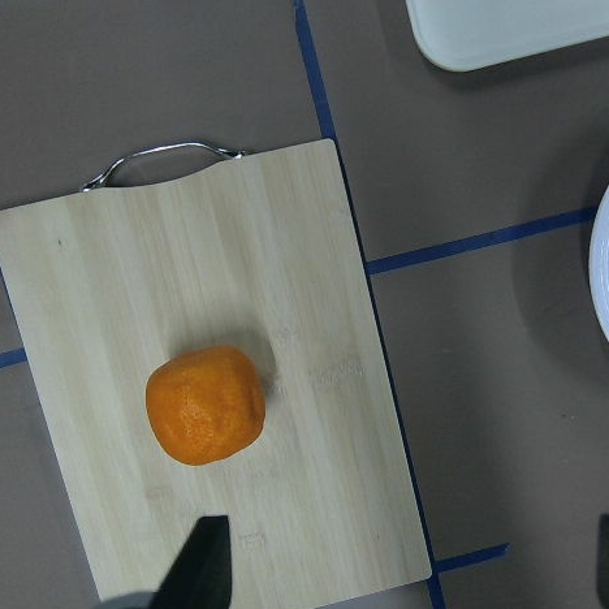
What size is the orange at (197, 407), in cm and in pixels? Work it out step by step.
Actual span ~ 7.0 cm
Edges: (150, 420), (262, 390)
Span in pixels = sqrt((262 - 150)**2 + (420 - 390)**2) = 116 px
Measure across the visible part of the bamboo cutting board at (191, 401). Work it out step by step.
Actual span ~ 24.2 cm
Edges: (51, 434), (381, 357)
Span in pixels = sqrt((381 - 51)**2 + (434 - 357)**2) = 339 px
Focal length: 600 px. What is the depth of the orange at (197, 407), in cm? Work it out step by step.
Depth = focal length * actual span / span in pixels = 600 * 7.0 / 116 = 36.2 cm
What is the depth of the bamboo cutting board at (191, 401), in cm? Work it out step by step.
Depth = focal length * actual span / span in pixels = 600 * 24.2 / 339 = 42.8 cm
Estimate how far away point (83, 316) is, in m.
0.422
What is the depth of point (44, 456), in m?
0.438
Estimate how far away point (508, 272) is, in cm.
44.7
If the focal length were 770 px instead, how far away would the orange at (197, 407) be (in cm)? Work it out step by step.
Depth = focal length * actual span / span in pixels = 770 * 7.0 / 116 = 46.5 cm
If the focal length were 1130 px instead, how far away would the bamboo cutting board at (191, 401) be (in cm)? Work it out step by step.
Depth = focal length * actual span / span in pixels = 1130 * 24.2 / 339 = 80.7 cm
